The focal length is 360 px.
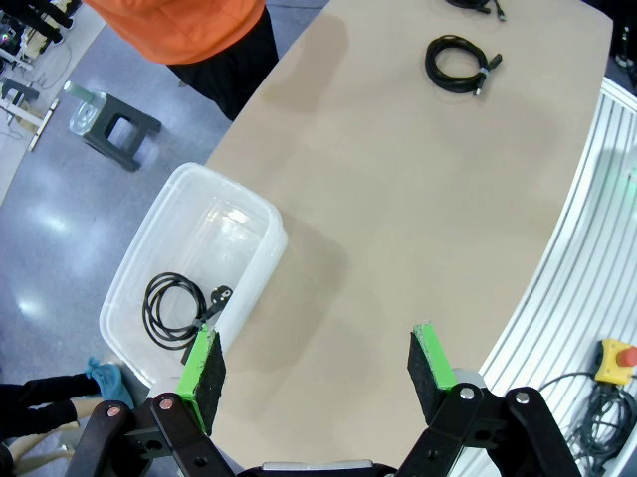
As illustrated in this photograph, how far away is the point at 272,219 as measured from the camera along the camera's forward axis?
1.587 feet

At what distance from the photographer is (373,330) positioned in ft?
1.74

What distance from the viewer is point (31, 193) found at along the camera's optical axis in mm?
2159

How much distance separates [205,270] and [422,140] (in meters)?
0.43

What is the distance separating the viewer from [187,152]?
1.81m

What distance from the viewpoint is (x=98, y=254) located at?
1834mm

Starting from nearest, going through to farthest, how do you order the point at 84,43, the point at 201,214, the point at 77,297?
the point at 201,214
the point at 77,297
the point at 84,43

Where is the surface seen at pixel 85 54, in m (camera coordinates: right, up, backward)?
(-2.030, 1.669, -2.371)

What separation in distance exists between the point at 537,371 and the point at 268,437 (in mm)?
508

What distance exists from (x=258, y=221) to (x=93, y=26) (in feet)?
11.09

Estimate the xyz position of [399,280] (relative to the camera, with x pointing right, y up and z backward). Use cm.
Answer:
(12.4, -5.4, -53.4)

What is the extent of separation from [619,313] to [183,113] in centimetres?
211.0

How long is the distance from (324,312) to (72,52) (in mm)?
3524

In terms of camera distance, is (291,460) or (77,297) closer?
(291,460)

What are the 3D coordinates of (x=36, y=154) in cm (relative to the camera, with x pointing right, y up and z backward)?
(-229.9, 73.9, -224.8)

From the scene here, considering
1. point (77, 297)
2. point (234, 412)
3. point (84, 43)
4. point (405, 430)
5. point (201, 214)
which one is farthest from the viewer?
point (84, 43)

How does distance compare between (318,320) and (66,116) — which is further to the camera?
(66,116)

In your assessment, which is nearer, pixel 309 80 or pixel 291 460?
pixel 291 460

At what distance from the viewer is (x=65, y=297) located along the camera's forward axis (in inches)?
72.95

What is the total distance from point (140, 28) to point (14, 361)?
8.735 ft

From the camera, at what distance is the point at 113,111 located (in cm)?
157.9

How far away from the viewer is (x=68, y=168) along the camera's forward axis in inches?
81.37

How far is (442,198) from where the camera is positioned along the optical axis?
540mm
